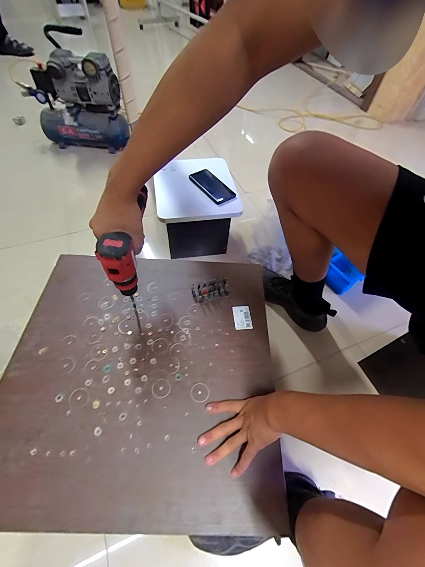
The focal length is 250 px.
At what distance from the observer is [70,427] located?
461 millimetres

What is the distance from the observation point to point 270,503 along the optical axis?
16.17 inches

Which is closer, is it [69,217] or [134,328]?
[134,328]

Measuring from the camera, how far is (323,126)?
1657 millimetres

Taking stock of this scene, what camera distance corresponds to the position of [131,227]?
43.9 cm

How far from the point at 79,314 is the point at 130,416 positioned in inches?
10.09

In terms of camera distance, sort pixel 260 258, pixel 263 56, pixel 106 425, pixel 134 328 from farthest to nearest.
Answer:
pixel 260 258
pixel 134 328
pixel 106 425
pixel 263 56

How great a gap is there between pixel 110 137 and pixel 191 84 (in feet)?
3.97

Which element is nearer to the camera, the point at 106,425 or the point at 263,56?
the point at 263,56

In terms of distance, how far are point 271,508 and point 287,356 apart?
0.42 metres

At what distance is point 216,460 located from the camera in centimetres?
43.3

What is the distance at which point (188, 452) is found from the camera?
1.470ft

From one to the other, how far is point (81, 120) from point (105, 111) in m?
0.13

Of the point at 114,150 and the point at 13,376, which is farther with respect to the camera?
the point at 114,150

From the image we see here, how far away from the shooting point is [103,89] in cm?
115.0

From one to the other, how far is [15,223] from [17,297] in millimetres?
700

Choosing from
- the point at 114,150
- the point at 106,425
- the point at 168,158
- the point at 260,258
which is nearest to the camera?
the point at 168,158

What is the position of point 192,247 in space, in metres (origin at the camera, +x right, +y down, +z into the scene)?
(-0.074, -0.132, 0.932)

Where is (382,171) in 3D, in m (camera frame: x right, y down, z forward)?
(0.279, -0.183, 0.415)

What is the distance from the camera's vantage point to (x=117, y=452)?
44.1cm

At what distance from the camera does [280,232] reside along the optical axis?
0.85 m

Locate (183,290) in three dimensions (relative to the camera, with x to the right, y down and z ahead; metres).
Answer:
(-0.073, 0.017, 0.636)

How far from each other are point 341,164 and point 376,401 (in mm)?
370
